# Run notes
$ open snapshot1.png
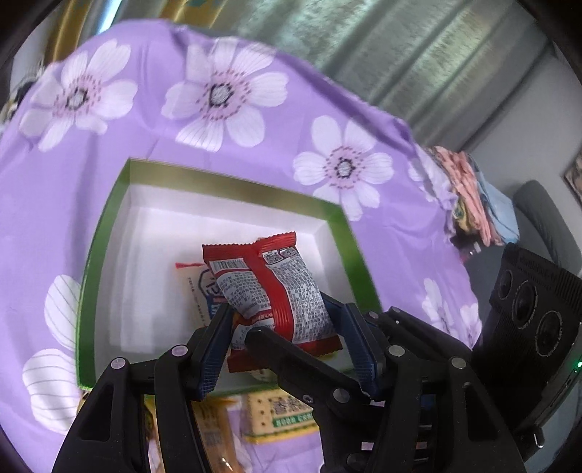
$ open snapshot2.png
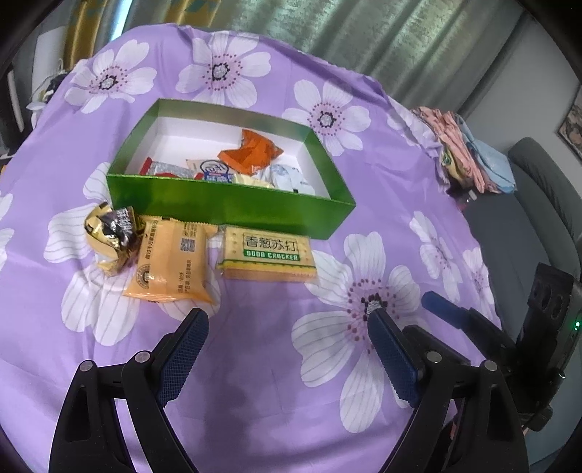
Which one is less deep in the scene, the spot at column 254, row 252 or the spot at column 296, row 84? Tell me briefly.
Closer: the spot at column 254, row 252

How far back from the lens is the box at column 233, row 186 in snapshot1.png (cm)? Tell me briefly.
The depth is 22.9cm.

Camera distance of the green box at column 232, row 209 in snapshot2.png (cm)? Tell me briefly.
I'd say 21.7cm.

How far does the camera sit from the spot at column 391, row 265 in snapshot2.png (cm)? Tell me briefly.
Close to 33.0cm.

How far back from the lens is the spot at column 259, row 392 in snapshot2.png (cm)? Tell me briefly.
About 15.9cm.

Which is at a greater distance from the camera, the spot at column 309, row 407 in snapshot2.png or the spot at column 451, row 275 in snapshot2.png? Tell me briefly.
The spot at column 451, row 275 in snapshot2.png sits farther back.

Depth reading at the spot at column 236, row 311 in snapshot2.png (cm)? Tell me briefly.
Approximately 19.7cm.

